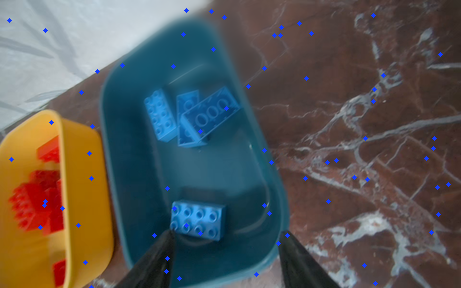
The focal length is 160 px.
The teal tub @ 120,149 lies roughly seventeen centimetres from the fingertips.
